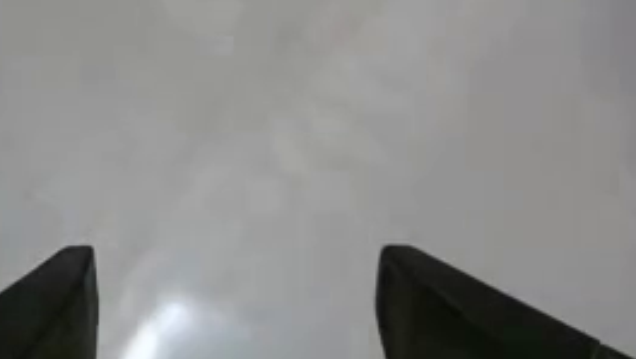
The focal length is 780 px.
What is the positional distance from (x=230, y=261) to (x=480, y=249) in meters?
0.078

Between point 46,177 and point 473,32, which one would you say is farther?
point 473,32

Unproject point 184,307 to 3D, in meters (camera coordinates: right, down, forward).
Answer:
(-0.041, 0.039, 0.234)

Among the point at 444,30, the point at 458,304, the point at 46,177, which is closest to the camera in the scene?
the point at 458,304

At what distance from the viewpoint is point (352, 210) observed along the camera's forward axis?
0.841ft

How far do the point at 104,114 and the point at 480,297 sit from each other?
191mm

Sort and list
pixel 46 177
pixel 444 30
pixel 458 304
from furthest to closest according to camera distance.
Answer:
pixel 444 30, pixel 46 177, pixel 458 304

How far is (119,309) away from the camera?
0.758ft

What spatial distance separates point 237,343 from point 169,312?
0.022 meters

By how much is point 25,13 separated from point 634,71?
217 millimetres

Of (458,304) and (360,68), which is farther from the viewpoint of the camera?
(360,68)

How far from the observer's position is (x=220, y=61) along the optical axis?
0.897 ft

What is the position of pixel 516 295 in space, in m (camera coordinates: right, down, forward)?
(0.058, 0.035, 0.252)

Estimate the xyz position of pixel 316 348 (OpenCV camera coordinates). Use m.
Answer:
(-0.001, 0.049, 0.236)

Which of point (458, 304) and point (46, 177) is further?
point (46, 177)

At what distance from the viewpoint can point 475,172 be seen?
0.879ft

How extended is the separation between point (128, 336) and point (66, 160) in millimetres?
63

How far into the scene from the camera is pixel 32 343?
0.072 meters

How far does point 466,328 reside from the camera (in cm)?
8.5

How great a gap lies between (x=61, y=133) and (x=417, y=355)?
18.7cm

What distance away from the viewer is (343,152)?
0.265 metres

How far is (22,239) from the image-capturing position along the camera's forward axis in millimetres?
235

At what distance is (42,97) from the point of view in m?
0.257
